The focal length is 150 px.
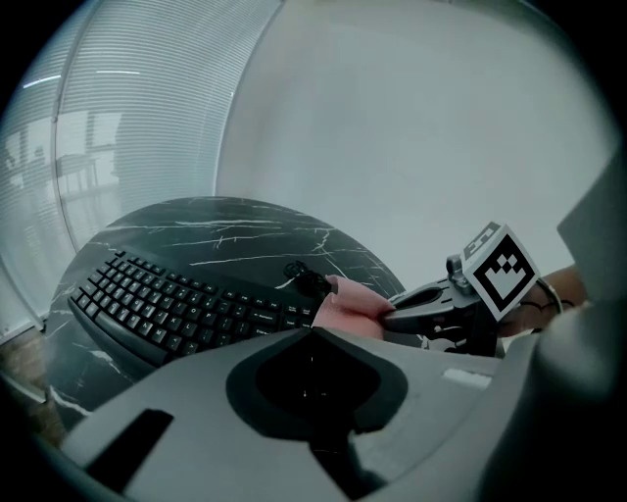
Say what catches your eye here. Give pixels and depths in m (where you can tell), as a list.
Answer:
- keyboard [176,307]
- dark coiled cable [305,280]
- cloth [347,303]: 0.165 m

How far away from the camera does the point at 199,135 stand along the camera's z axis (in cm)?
67.9

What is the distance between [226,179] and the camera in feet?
3.298

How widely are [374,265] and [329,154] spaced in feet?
2.361

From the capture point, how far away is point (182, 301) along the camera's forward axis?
136 mm

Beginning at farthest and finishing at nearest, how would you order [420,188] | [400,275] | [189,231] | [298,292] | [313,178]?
[313,178] → [400,275] → [420,188] → [189,231] → [298,292]

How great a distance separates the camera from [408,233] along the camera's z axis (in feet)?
2.218

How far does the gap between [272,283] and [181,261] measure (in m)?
0.167

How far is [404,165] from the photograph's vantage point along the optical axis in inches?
23.72

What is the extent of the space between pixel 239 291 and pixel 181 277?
8.3cm

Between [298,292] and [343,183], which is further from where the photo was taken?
[343,183]

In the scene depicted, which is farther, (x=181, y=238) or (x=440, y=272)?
(x=440, y=272)

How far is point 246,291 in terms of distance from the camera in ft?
0.613

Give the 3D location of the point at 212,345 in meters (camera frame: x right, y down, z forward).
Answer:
(-0.100, 0.094, 0.116)

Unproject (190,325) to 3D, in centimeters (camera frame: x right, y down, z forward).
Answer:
(-12.9, 7.8, 12.1)

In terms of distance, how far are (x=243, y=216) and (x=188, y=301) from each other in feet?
1.139

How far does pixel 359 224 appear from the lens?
0.808 metres

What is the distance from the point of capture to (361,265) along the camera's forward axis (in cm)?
40.6
